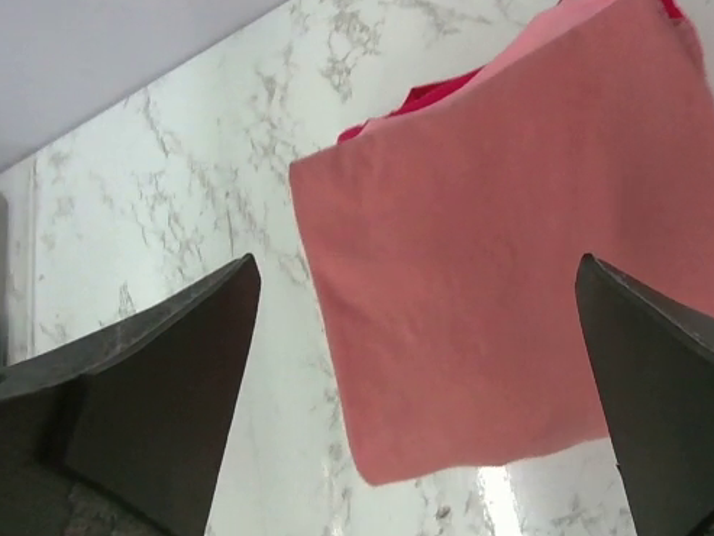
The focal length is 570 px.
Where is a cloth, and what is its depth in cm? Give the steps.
Pixel: (443, 258)
Edge pixels: (448, 98), (606, 430)
Size in pixels = sqrt((606 - 448)^2 + (430 - 98)^2) = 368 px
Physical size: about 19.9 cm
Distance from the camera = focal length * physical size / size in pixels = 570 * 19.9 / 368 = 30.8 cm
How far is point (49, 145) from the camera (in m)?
0.708
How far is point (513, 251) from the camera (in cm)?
30.1
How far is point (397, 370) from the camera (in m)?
0.319
